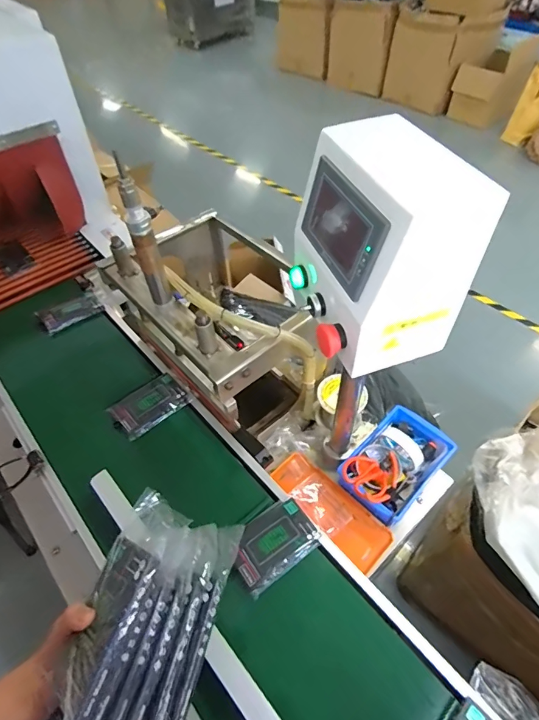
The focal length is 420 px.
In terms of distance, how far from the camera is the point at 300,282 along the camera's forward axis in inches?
21.05

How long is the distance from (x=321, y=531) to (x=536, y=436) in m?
0.64

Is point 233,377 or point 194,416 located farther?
point 194,416

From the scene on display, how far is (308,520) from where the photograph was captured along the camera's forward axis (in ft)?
2.17

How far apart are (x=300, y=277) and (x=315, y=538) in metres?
0.40

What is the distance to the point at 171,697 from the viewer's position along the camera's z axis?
37.1cm

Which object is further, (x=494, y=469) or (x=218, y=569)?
(x=494, y=469)

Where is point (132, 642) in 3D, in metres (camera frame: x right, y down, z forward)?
(-0.122, 0.252, 0.372)

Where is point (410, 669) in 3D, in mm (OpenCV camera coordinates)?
(199, 435, 588)

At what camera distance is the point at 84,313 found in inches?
37.98

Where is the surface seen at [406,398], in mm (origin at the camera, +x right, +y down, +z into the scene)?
(473, 132, 1446)

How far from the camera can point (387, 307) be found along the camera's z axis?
41.0cm

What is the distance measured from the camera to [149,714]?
0.36 metres

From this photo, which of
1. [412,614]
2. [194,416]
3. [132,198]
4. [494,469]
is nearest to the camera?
[132,198]

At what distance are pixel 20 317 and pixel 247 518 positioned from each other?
2.416 feet

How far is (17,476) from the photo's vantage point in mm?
800

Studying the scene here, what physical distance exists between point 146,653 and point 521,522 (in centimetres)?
84.1

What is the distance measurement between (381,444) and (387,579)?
0.77 meters

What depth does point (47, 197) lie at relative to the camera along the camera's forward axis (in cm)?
108.0

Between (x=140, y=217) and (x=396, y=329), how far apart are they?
386mm

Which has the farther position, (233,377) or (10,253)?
(10,253)

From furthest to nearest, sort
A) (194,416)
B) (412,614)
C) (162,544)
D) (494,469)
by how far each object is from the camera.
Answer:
(412,614) > (494,469) > (194,416) > (162,544)

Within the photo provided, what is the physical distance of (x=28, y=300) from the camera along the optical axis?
1018 mm
